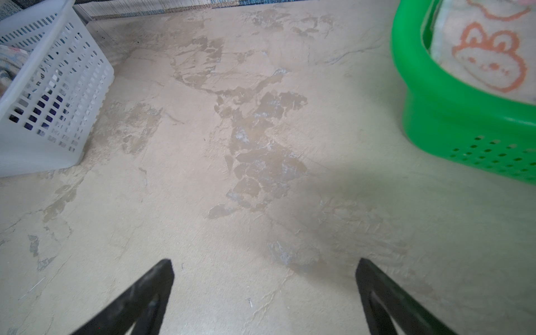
Projected onto the approach axis, the distance from the fingertips to the orange cartoon towel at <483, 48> comes to 109 mm.
Comparing the white perforated plastic basket at <51, 102> with the green basket at <484, 120>, the fingertips are nearer to the green basket.
The orange cartoon towel is positioned to the gripper's right.
